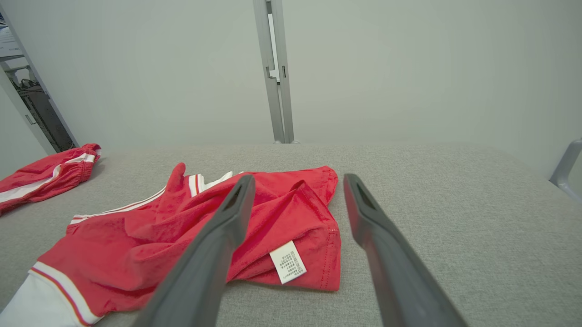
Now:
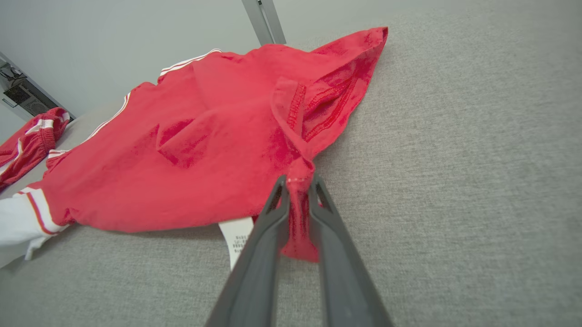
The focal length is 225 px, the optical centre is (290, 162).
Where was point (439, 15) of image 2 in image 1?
[406, 157]
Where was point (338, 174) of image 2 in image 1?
[343, 253]
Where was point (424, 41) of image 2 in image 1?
[396, 175]
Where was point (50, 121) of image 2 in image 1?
[92, 156]
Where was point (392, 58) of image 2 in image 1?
[376, 182]
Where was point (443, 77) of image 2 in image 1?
[405, 203]
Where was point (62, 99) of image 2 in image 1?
[73, 126]
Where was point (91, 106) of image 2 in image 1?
[99, 138]
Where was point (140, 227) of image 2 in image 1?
hidden
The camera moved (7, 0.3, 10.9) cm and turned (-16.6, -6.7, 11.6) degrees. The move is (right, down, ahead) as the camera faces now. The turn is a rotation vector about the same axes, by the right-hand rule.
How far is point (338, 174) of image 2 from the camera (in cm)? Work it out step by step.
Same point in image 1: (343, 253)
Lens distortion: small
Without the rotation = (343, 253) rotated by (16.6, 6.7, -11.6) degrees = (378, 171)
Shift in x = 378 - 338 = 40 px
Pixels from centre = 378 - 290 = 88 px
Depth = (focal length * move right - pixels from centre * move ahead) / shift = (225 * 7 - 88 * 10.9) / 40 = (1575 - 959.2) / 40 = 615.8 / 40 = 15.4 cm
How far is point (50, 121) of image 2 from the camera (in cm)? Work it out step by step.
Same point in image 1: (92, 156)
Lens distortion: too large to triangulate
Estimated depth ≈ 39.6 cm
